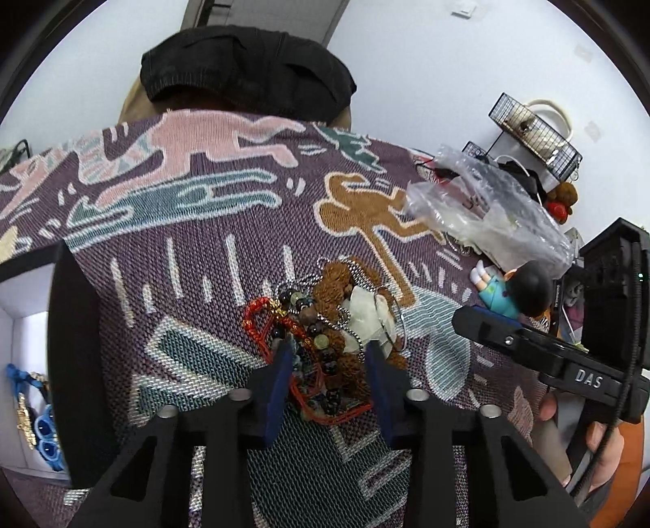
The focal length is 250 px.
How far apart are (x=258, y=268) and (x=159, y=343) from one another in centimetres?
8.9

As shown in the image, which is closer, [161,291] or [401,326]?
[161,291]

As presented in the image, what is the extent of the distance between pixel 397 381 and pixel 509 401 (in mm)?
209

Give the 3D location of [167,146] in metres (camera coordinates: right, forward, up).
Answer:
(-0.188, 0.219, 0.161)

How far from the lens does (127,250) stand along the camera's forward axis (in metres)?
0.145

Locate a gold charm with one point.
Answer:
(26, 424)

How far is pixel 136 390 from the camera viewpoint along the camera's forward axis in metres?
0.102

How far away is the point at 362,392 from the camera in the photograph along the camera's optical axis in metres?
0.132

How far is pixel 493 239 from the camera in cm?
23.4

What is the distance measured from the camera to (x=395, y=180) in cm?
35.0

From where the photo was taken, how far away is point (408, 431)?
6.4 cm

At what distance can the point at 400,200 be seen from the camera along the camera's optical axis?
314mm

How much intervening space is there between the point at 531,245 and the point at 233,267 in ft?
1.085

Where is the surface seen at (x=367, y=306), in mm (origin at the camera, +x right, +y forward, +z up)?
(26, 164, -15)

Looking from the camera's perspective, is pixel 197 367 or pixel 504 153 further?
pixel 504 153

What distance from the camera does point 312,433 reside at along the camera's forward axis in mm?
128

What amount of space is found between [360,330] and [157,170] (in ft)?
0.824

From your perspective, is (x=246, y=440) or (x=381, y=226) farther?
(x=381, y=226)
